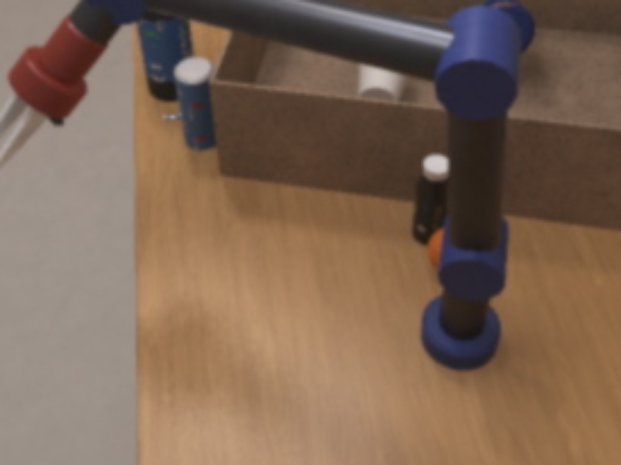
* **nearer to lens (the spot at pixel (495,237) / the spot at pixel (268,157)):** The spot at pixel (495,237)
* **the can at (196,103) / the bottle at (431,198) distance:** 34.0 cm
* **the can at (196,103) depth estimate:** 122.5 cm
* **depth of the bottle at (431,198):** 112.3 cm
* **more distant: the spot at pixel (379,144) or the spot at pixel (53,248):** The spot at pixel (53,248)
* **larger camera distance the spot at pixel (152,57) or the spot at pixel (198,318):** The spot at pixel (152,57)
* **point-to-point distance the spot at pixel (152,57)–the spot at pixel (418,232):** 45.4 cm
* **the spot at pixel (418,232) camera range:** 118.1 cm
